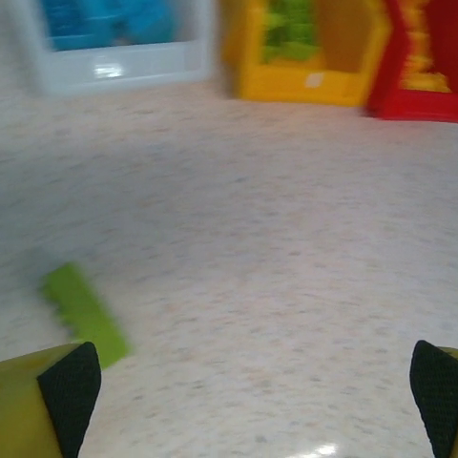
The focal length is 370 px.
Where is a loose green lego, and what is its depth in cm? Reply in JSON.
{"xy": [84, 313], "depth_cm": 20.9}
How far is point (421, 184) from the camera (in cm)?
37.9
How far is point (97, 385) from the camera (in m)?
0.092
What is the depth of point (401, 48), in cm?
31.2
